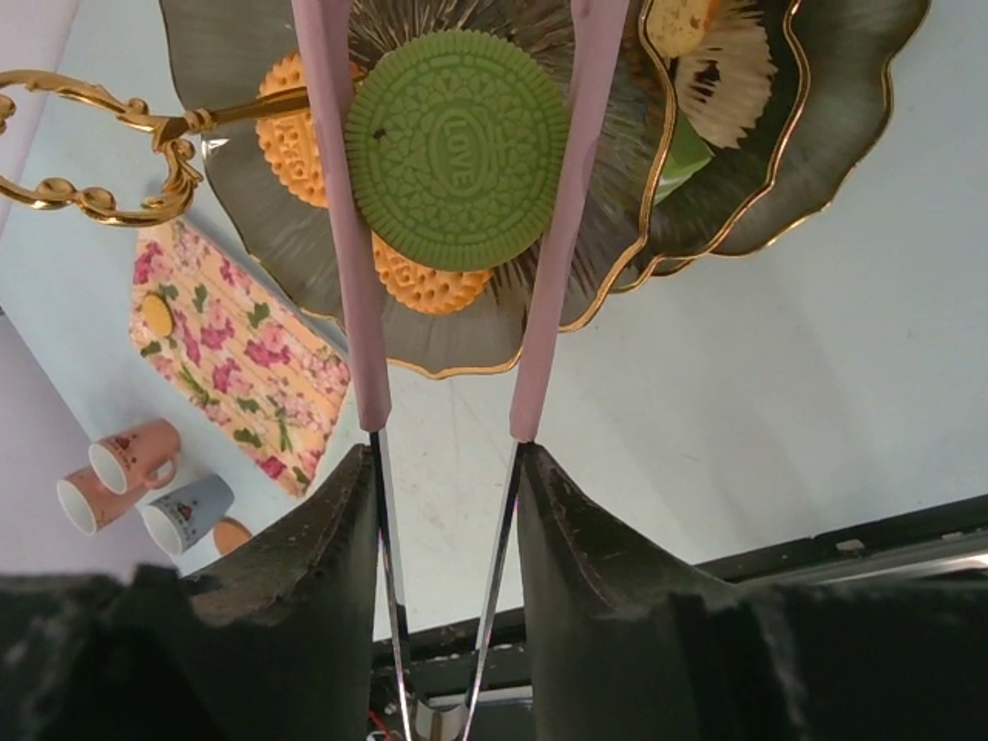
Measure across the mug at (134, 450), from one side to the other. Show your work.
Real span ~ 7.2 cm
Edges: (128, 430), (147, 487)
Span in pixels = sqrt((147 - 128)**2 + (487 - 430)**2) = 60 px
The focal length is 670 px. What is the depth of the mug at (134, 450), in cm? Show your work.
Distance = focal length * real span / span in pixels = 670 * 7.2 / 60 = 80.4 cm
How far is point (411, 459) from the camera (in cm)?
61.6
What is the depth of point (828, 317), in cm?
37.8
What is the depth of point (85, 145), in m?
0.706
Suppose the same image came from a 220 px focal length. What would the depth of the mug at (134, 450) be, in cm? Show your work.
Distance = focal length * real span / span in pixels = 220 * 7.2 / 60 = 26.4 cm
